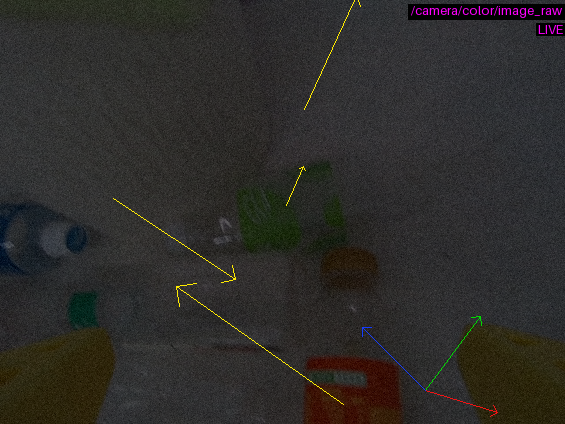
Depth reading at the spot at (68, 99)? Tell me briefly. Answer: The spot at (68, 99) sits about 6.3in away.
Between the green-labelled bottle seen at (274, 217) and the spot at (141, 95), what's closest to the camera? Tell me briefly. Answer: The spot at (141, 95) is closer.
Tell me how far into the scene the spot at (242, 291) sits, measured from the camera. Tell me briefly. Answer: It's roughly 8.9in from the lens.
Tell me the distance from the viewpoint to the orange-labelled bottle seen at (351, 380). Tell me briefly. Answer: I'd estimate 7.4in.
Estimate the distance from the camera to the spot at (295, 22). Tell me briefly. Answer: That's 16.3in.
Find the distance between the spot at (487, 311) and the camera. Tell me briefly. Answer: Estimated at 9.4in.
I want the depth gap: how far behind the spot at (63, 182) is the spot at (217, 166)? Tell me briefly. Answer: About 2.2in further away.
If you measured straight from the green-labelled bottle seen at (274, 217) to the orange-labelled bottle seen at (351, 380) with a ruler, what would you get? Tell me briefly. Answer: About 4.4in.
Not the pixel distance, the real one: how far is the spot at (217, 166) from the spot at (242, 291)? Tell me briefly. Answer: Just about 3.8in.
